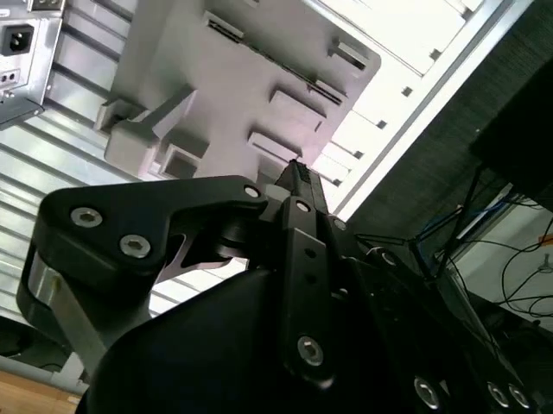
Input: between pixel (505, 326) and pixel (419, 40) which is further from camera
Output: pixel (505, 326)
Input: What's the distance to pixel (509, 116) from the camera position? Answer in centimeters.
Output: 111.2 centimetres
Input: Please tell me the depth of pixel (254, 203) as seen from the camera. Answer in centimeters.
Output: 11.4 centimetres
